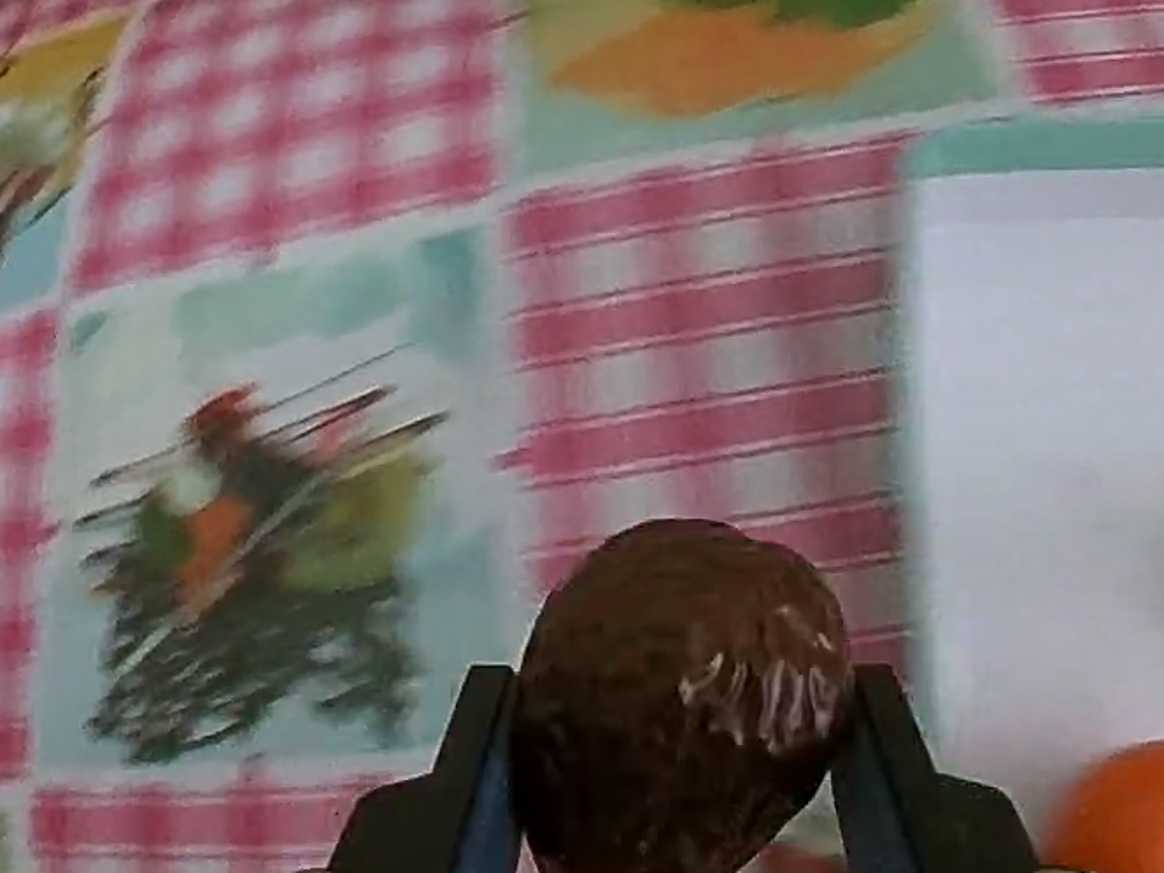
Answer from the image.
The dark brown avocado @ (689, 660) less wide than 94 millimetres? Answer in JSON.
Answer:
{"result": true}
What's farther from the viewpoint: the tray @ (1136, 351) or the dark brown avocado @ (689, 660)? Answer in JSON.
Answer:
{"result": "tray"}
